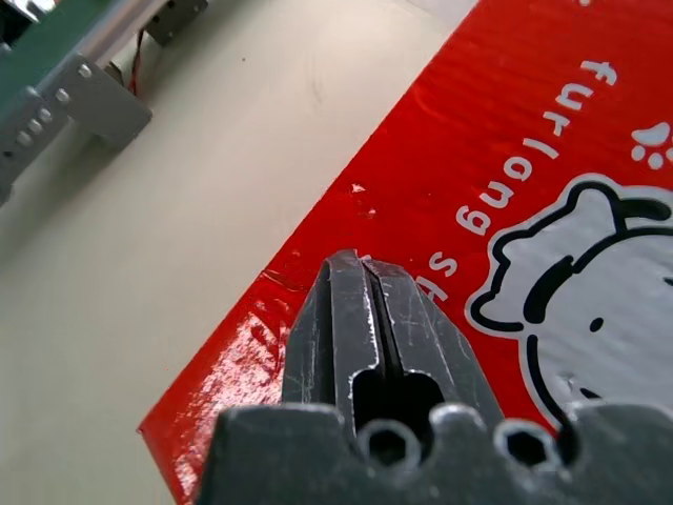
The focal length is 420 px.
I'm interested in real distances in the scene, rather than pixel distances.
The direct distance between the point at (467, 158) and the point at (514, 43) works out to 3.9 cm.
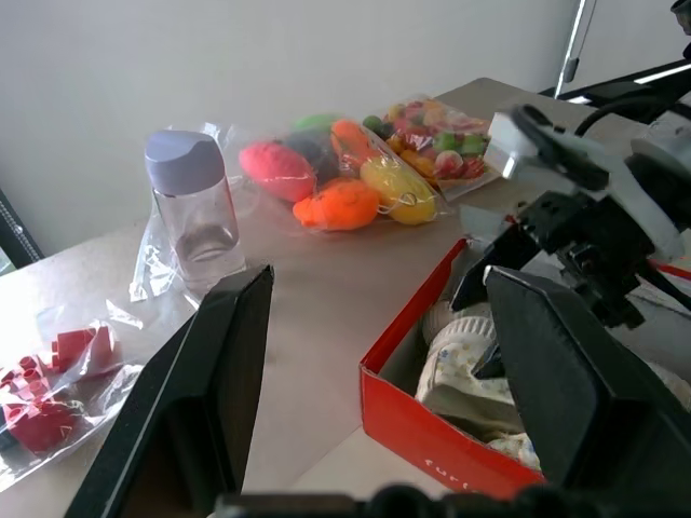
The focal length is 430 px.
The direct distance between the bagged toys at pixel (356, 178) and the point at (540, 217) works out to 23.0 cm.
